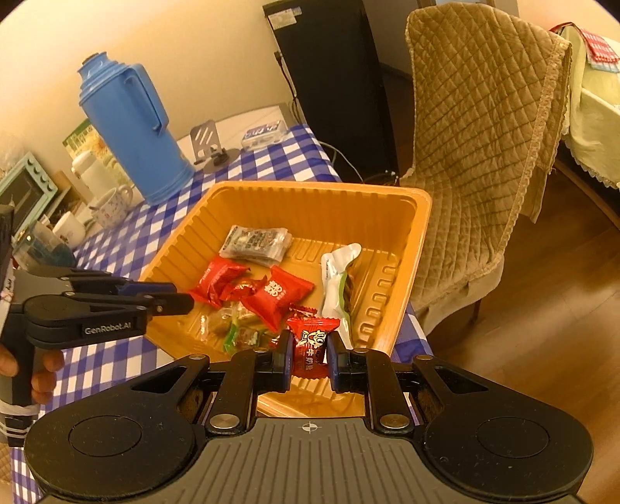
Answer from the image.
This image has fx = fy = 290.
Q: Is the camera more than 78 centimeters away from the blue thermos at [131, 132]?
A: no
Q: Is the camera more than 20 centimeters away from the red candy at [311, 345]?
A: no
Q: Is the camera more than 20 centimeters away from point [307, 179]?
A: yes
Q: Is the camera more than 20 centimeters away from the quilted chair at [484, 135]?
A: yes
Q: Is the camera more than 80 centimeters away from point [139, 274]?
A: no
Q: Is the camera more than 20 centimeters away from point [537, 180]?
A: yes
